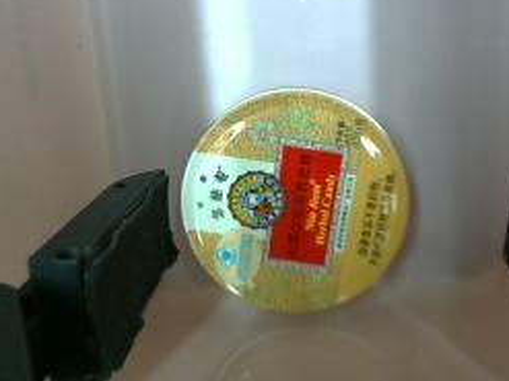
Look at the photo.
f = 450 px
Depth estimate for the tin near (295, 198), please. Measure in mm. 134 mm.
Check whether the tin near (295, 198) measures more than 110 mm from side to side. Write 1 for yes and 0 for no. 0
